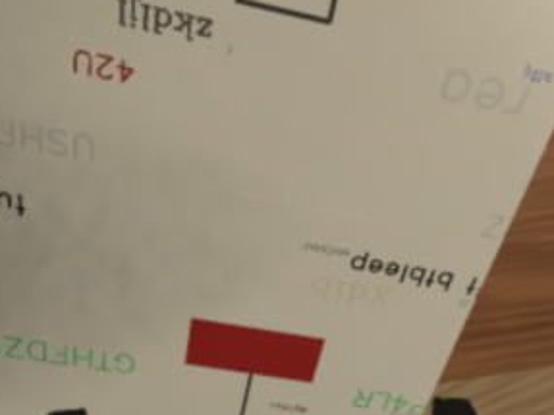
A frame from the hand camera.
### Determine whether the surface at (267, 344) is located at a distance greater than 40 cm from the camera. Format: JSON
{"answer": false}

### Estimate the camera's range to the surface at (182, 174). [cm] Roughly is fine. Format: JSON
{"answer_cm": 18}

### distance camera the surface at (259, 398)
[cm] Roughly is fine. Format: JSON
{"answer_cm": 22}

### Estimate how far the surface at (149, 151) lies from the surface at (267, 344) in the physical scene. [cm] Roughly is fine. Format: JSON
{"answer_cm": 9}

### The surface at (311, 246) is how far from the camera? [cm] Roughly is fine. Format: JSON
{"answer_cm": 19}

